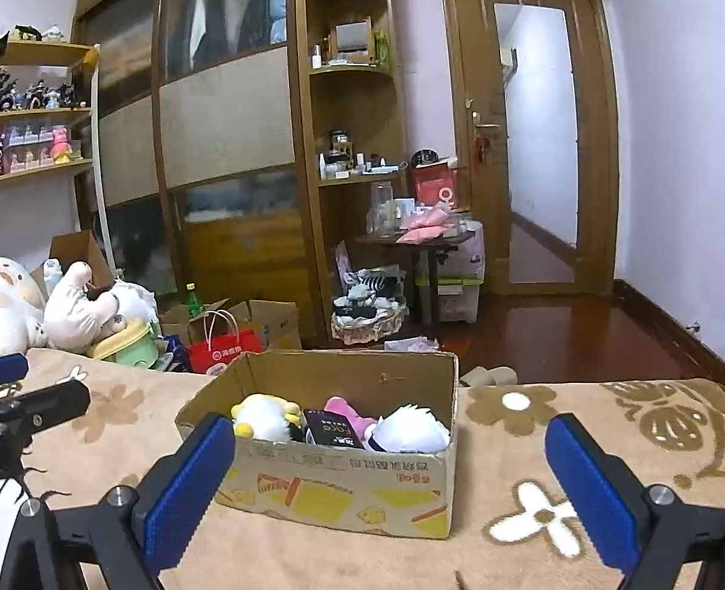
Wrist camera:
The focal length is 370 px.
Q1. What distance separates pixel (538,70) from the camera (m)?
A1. Around 1.555 metres

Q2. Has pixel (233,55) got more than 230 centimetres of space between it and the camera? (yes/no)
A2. No

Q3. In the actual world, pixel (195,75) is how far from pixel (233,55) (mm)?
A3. Around 191 millimetres

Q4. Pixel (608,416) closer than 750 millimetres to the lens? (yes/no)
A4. Yes

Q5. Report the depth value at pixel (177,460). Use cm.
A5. Around 7.7 centimetres

